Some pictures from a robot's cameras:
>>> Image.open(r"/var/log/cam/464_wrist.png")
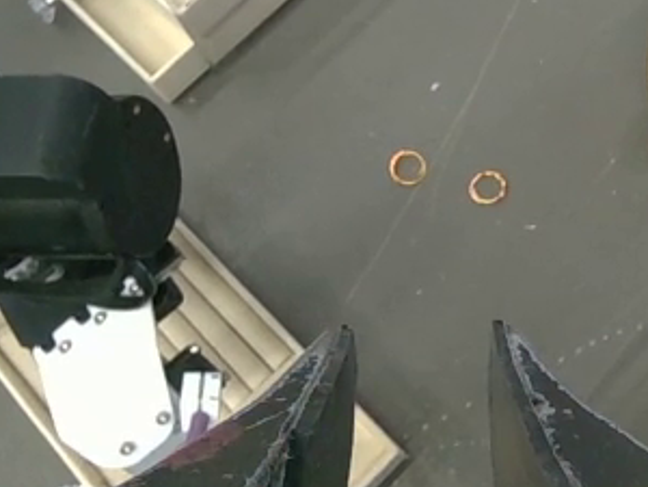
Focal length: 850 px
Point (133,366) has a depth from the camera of 37.2 cm.
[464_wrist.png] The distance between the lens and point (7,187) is 28.2 cm.
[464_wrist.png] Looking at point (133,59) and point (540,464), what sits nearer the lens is point (540,464).
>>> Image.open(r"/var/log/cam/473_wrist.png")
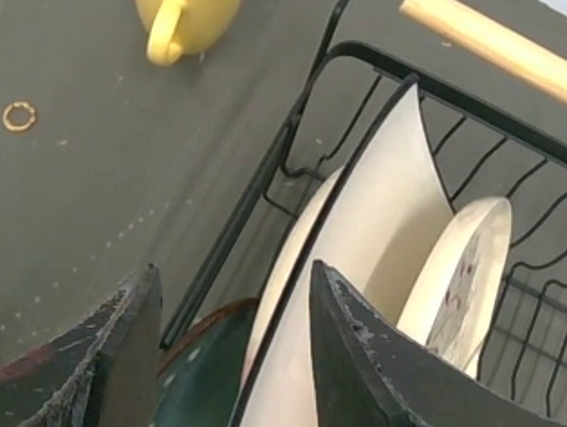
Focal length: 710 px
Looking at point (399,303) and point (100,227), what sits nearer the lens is point (399,303).
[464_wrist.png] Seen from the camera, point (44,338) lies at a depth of 38.7 cm.
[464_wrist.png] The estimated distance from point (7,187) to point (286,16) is 33.6 cm.
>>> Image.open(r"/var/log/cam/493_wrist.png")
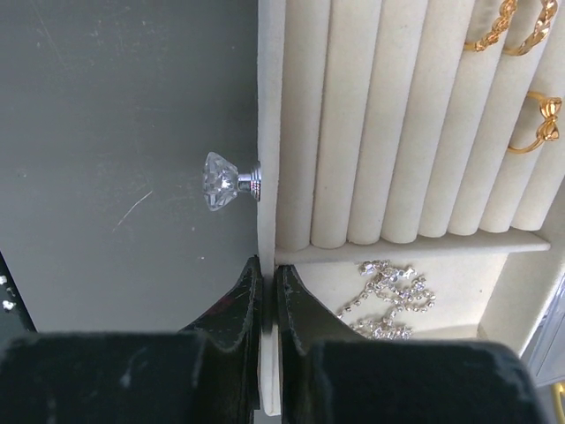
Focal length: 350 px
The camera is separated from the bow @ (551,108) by 16.0 cm.
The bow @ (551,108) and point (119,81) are 20.0 cm apart.
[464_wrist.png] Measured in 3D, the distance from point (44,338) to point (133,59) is 23.8 cm.
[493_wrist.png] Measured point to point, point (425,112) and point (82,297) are 21.2 cm apart.
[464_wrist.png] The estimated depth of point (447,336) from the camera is 48.8 cm.
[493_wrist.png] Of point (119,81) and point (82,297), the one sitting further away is point (82,297).
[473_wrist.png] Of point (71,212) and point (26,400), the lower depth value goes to point (26,400).
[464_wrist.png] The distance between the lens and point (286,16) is 58.0 cm.
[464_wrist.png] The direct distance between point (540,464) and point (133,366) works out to 30.5 cm.
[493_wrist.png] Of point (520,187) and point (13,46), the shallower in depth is point (13,46).
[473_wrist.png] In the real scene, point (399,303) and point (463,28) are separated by 13.6 cm, point to point.
